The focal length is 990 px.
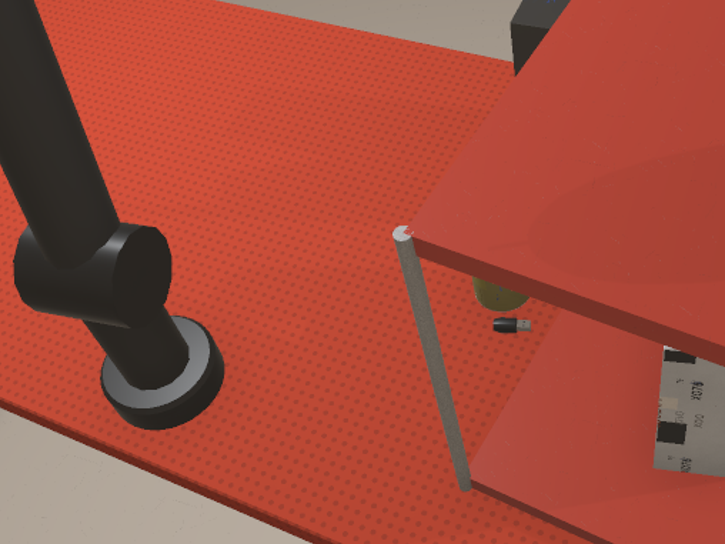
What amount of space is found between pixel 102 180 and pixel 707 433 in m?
0.47

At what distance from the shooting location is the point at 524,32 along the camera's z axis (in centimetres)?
87.1

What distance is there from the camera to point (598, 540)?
720 mm

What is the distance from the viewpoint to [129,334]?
80.2cm

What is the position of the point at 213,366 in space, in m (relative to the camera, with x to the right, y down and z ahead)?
(-0.130, 0.083, 0.870)

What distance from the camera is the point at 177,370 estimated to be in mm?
860

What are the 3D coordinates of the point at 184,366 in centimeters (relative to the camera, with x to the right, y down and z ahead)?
(-15.4, 8.3, 86.8)

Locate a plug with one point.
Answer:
(511, 324)

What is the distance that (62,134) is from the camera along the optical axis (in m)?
0.68

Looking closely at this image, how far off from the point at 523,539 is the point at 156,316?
13.24 inches

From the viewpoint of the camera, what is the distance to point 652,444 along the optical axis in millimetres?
753

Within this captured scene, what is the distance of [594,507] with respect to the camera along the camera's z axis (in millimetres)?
730

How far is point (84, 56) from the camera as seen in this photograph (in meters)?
1.25
